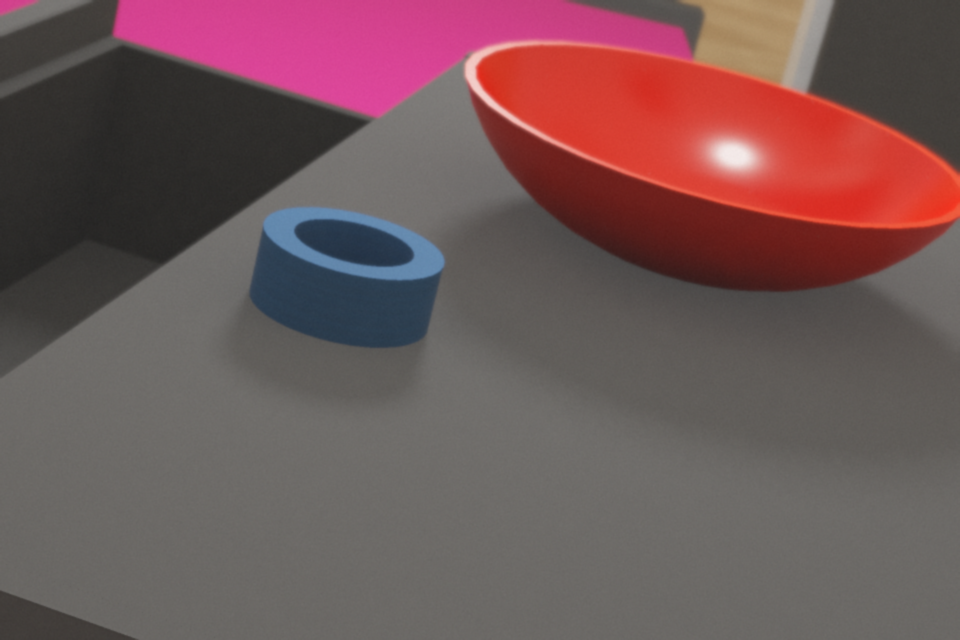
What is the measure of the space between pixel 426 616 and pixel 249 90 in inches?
18.19

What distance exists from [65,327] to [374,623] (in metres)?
0.41

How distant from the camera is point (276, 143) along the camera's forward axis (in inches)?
35.18

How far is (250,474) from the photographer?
50.0 cm

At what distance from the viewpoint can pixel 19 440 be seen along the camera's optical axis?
48.9 cm

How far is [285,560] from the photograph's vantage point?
18.40 inches

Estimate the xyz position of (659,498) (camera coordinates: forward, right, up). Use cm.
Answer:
(53.9, 4.2, -4.2)

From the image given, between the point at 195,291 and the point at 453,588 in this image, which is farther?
the point at 195,291

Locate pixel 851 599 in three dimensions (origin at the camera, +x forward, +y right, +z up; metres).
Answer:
(0.513, 0.083, -0.062)

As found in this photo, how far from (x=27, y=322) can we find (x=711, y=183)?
0.839 feet

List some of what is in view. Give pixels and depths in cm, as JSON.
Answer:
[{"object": "bowl", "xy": [709, 156], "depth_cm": 77.4}]

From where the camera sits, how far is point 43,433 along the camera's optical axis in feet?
1.62

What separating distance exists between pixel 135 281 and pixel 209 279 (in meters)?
0.30

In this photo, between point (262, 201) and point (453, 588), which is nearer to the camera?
point (453, 588)

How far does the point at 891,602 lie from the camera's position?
20.33 inches

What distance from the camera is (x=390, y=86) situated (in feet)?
5.69

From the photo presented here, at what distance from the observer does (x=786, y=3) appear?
11.555 ft

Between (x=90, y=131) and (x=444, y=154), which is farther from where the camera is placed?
(x=90, y=131)
